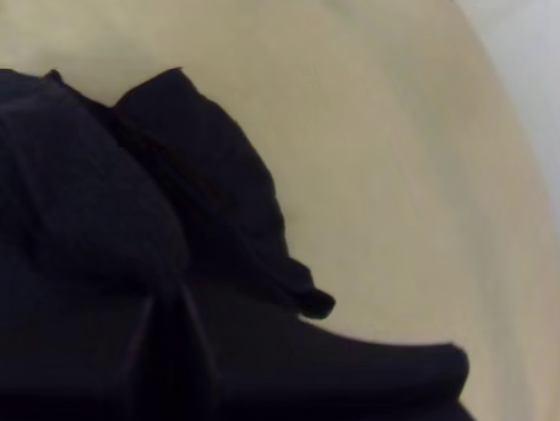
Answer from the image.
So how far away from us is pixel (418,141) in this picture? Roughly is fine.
Roughly 0.37 metres.
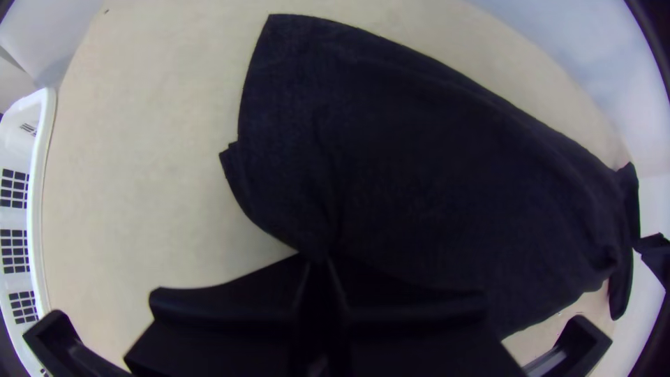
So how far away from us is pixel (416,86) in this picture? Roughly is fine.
Roughly 0.11 metres.
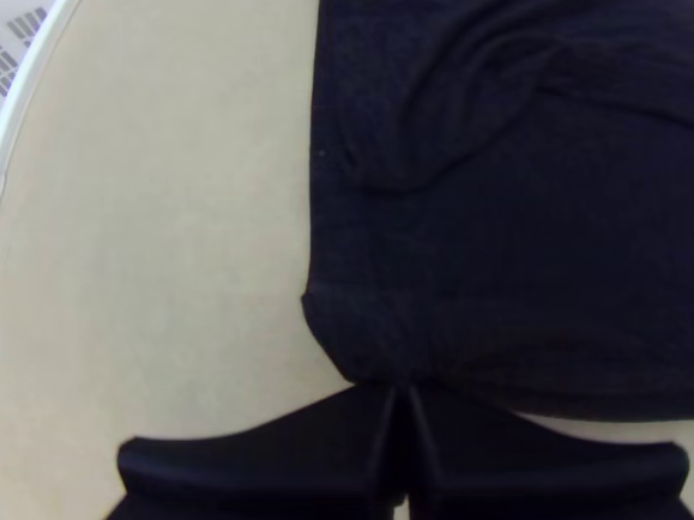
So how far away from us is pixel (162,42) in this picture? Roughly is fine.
Roughly 0.22 metres.
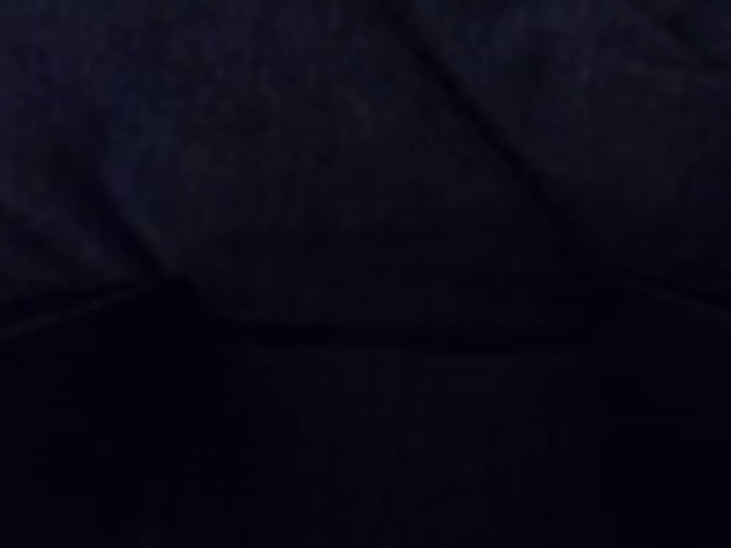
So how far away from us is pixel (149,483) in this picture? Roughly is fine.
Roughly 0.10 metres.
